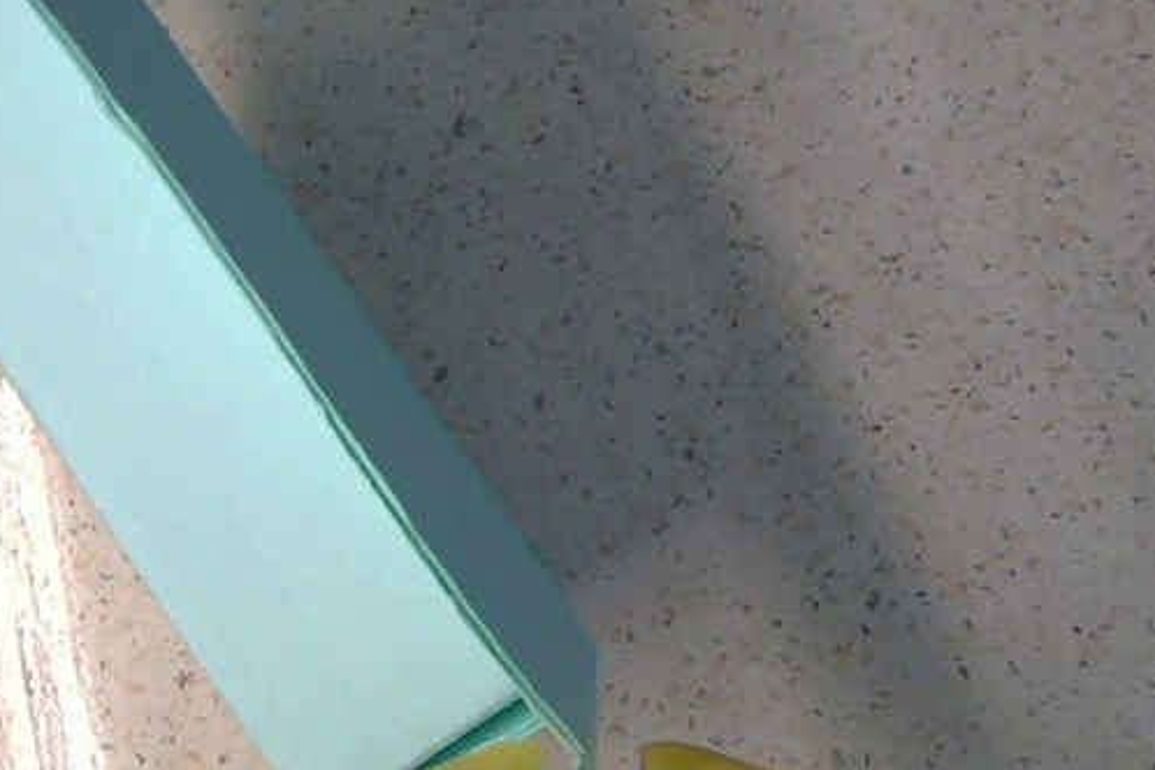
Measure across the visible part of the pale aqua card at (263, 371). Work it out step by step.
Physical size ≈ 4.0 cm
Edges: (89, 493), (358, 306)
Size in pixels = √((358 - 89)² + (493 - 306)²) = 328 px
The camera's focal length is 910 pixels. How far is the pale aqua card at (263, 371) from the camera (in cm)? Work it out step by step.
Depth = focal length × physical size / size in pixels = 910 × 4.0 / 328 = 11.1 cm
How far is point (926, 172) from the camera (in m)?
0.257
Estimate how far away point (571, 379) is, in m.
0.237
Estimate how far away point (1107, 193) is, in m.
0.258
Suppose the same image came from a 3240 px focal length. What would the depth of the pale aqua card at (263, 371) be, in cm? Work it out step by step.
Depth = focal length × physical size / size in pixels = 3240 × 4.0 / 328 = 39.5 cm
